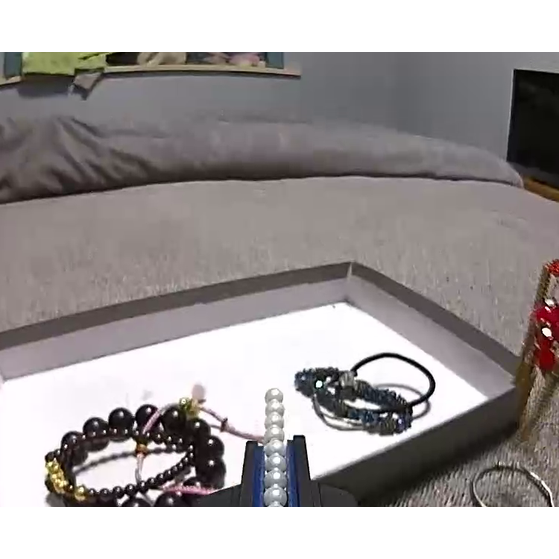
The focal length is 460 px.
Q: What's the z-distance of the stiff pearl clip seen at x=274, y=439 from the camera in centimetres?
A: Its depth is about 11.8 centimetres.
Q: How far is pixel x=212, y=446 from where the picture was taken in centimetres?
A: The camera is 20.6 centimetres from pixel x=212, y=446.
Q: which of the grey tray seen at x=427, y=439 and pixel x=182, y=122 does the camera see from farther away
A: I think pixel x=182, y=122.
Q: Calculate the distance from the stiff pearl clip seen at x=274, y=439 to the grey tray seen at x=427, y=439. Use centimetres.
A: Around 9.9 centimetres, point to point.
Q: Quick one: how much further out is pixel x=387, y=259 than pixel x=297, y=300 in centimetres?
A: Pixel x=387, y=259 sits 13.6 centimetres further back.
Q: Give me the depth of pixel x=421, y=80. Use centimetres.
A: Roughly 245.1 centimetres from the viewpoint.
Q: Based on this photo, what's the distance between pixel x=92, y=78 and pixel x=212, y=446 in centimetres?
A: roughly 223.0 centimetres
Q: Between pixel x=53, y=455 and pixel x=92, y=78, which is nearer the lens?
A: Pixel x=53, y=455.
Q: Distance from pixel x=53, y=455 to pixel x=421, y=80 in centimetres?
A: Estimated: 276.5 centimetres.
